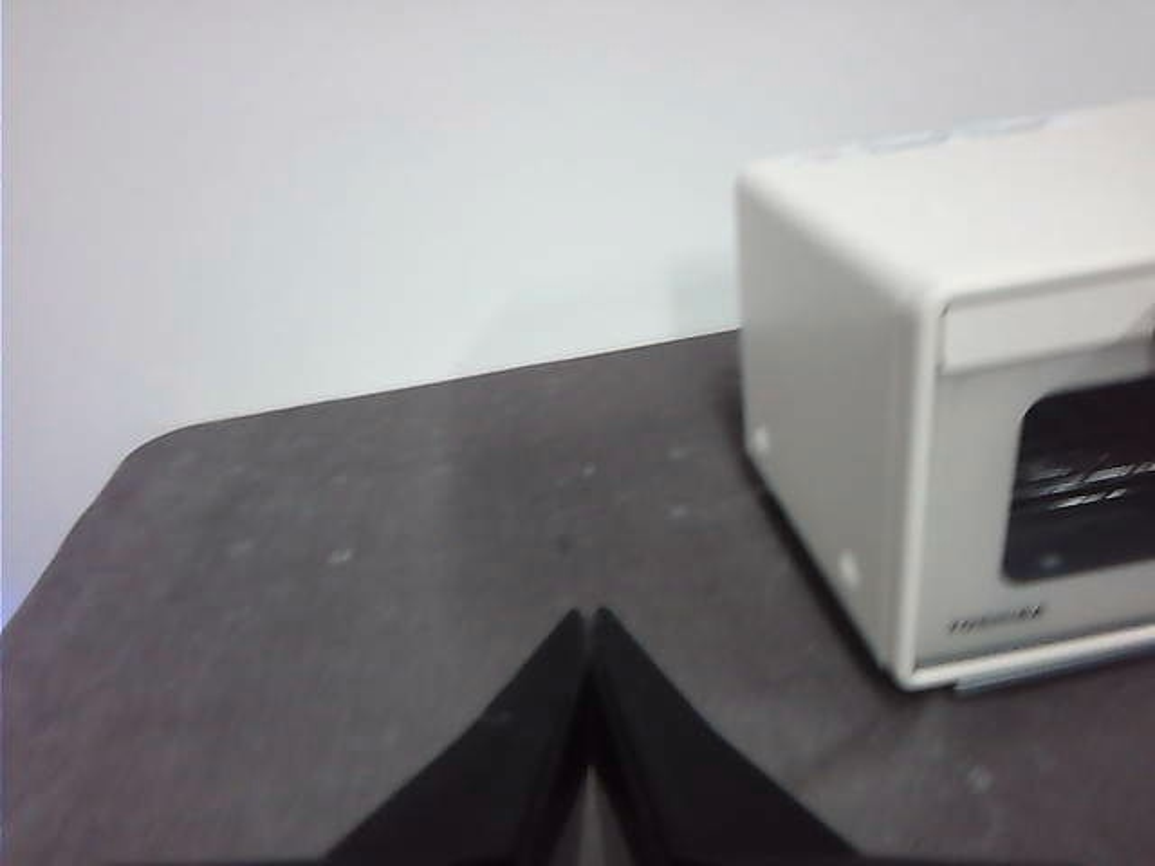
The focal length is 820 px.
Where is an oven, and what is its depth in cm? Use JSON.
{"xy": [959, 399], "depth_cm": 27.8}
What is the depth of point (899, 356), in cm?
27.7
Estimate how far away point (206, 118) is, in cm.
61.8
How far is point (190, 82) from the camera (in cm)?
60.5
